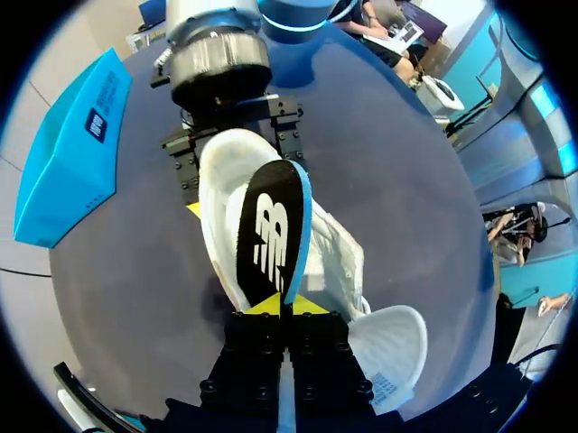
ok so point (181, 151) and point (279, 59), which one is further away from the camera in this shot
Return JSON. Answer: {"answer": "point (279, 59)"}
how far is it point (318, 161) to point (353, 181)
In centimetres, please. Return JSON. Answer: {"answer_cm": 5.4}
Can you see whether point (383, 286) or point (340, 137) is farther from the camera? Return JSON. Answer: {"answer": "point (340, 137)"}
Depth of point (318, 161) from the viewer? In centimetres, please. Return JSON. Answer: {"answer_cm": 24.0}
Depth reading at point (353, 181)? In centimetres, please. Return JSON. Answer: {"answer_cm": 23.8}
